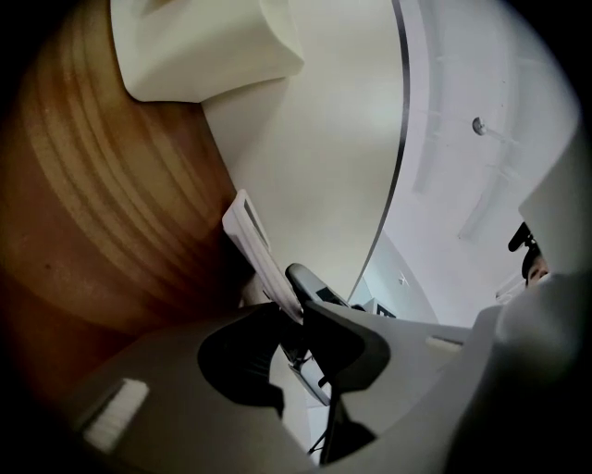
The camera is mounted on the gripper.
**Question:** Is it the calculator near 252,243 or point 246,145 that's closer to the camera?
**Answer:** The calculator near 252,243, it seems.

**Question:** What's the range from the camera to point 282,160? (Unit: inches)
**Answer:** That's 6.5 in.

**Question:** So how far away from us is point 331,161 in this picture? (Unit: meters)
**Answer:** About 0.172 m.

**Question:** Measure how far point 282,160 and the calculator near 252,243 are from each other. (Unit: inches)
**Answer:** approx 4.8 in

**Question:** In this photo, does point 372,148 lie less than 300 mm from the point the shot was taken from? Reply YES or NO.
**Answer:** YES

